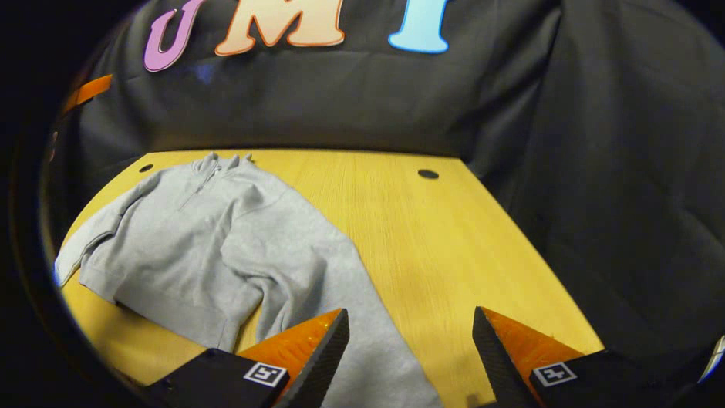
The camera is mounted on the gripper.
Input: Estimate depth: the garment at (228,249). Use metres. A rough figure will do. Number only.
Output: 0.30
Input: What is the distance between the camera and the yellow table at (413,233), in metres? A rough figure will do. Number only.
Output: 0.40
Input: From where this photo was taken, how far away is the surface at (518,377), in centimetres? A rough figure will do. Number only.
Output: 5
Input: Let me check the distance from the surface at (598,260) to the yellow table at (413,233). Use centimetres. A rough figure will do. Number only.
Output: 55
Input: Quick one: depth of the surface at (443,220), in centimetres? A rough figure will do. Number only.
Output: 44
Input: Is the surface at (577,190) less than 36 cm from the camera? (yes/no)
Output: No
